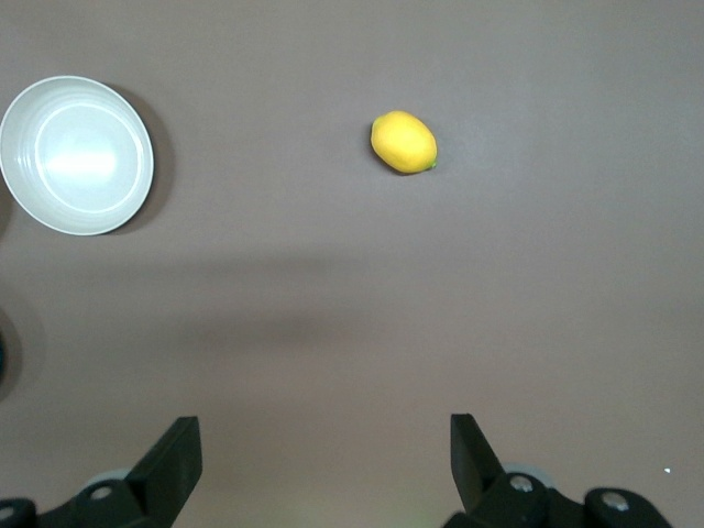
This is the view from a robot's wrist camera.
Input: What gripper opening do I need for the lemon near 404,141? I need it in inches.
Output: 3.6in.
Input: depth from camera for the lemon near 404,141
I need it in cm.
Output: 51.0cm.
